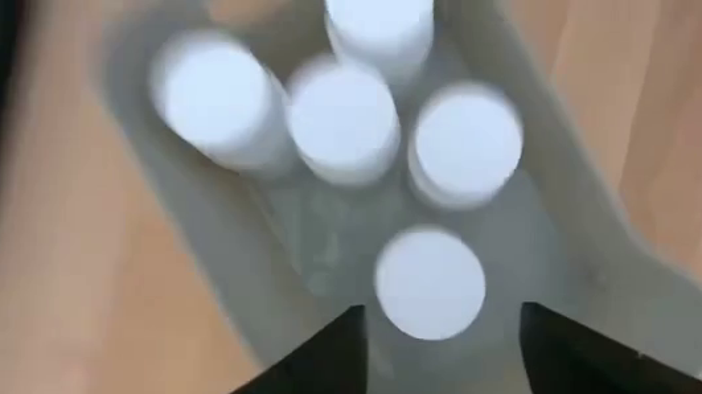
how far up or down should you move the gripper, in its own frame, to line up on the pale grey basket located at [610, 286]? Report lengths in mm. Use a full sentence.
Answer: The up/down offset of the pale grey basket located at [610, 286] from the tool axis, in the tool frame, is 37 millimeters down.
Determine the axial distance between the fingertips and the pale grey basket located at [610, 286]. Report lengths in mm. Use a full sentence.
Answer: The gripper's remaining advance to be level with the pale grey basket located at [610, 286] is 96 millimeters.
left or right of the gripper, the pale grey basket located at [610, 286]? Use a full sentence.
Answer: Relative to my fingers, the pale grey basket located at [610, 286] is on my right.
